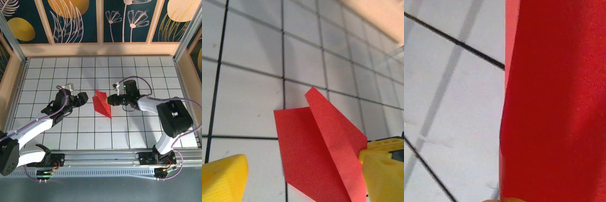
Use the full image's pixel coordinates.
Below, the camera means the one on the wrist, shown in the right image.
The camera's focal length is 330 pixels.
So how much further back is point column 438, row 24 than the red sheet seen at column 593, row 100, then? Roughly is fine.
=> 152 mm
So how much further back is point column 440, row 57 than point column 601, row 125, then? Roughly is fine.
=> 139 mm
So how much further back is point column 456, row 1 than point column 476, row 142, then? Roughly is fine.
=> 51 mm
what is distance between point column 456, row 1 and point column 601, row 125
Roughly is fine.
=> 187 mm
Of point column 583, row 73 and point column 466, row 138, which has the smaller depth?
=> point column 583, row 73
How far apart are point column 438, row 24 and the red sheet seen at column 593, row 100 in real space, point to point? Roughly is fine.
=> 193 mm
